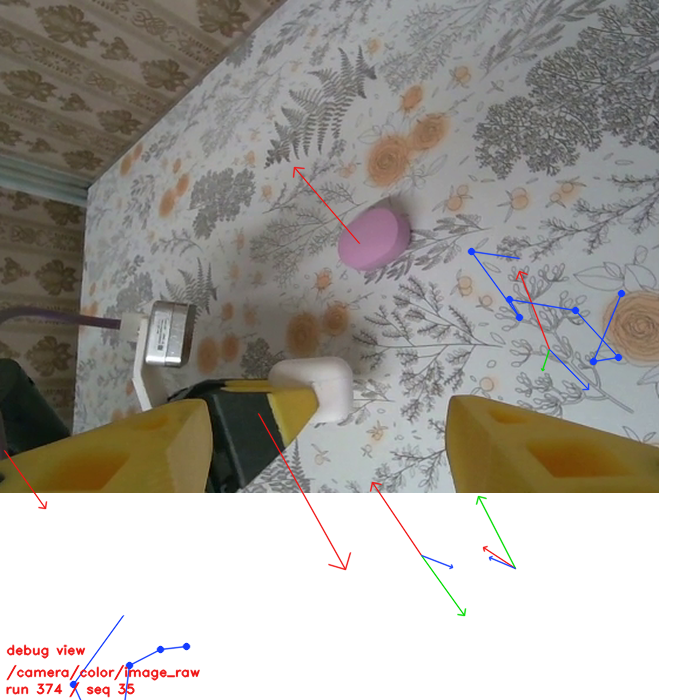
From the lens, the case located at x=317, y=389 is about 31.5 centimetres away.
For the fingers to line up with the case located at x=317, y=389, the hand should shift 0.3 centimetres left.
